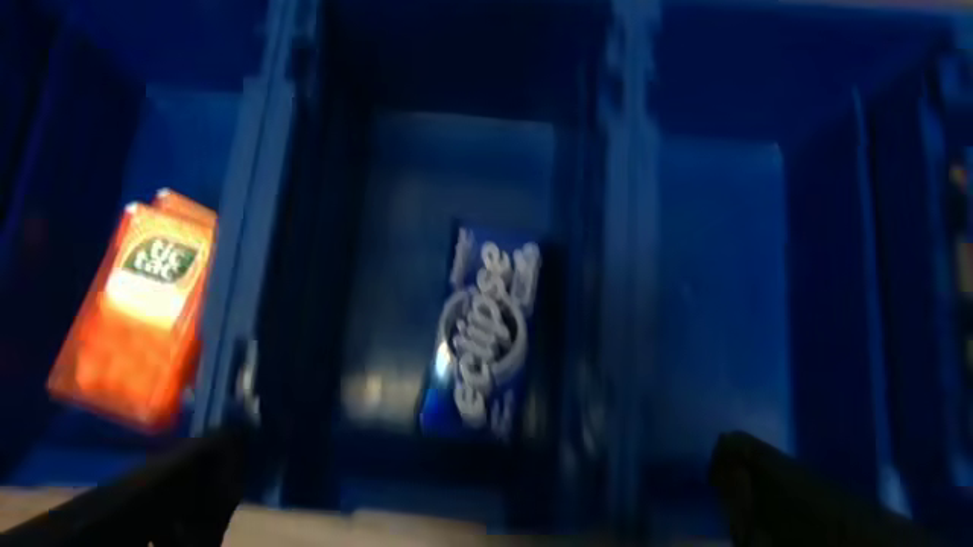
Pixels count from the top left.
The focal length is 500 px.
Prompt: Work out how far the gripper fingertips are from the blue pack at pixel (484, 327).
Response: Close to 3.2 in.

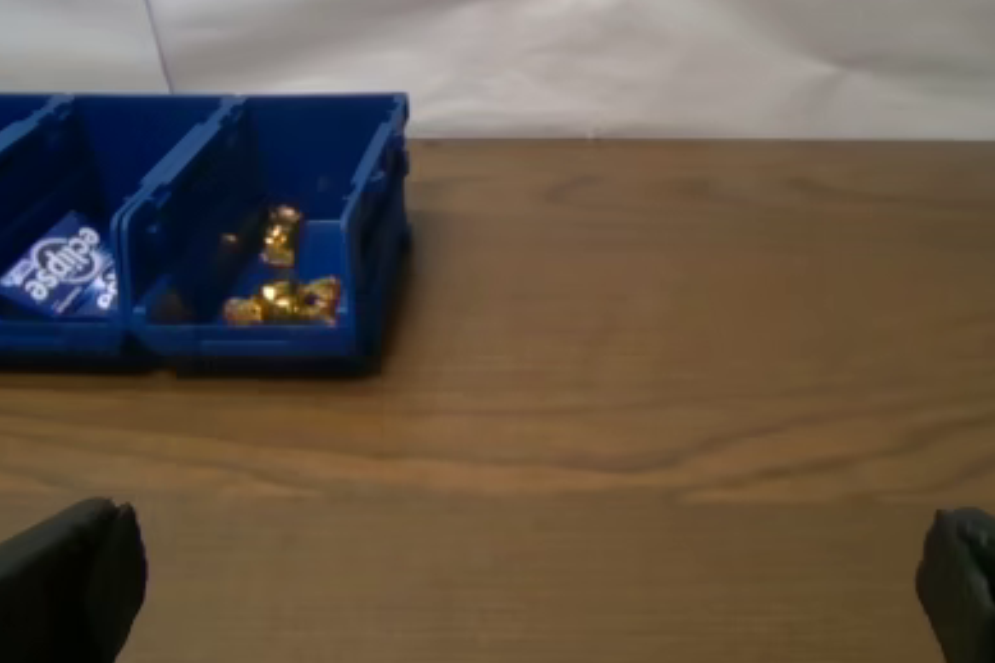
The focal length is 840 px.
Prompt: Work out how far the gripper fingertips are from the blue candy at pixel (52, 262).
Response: Close to 15.7 in.

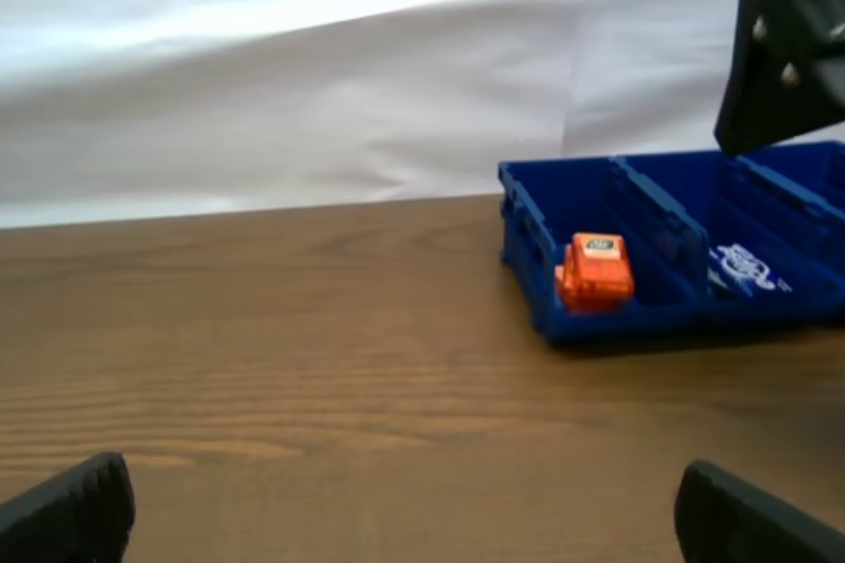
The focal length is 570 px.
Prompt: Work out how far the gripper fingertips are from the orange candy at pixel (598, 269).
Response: Close to 13.2 in.

